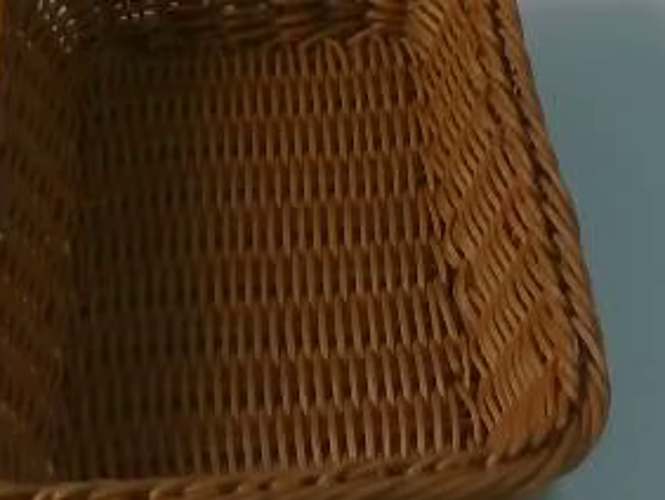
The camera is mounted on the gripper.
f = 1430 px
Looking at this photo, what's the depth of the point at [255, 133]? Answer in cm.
about 58.6 cm
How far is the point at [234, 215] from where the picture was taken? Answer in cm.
about 55.4 cm
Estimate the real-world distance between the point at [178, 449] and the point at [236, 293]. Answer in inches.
about 2.8 in
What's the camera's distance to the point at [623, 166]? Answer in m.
about 0.572 m
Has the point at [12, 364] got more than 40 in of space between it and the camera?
no
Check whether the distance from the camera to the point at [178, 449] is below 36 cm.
no
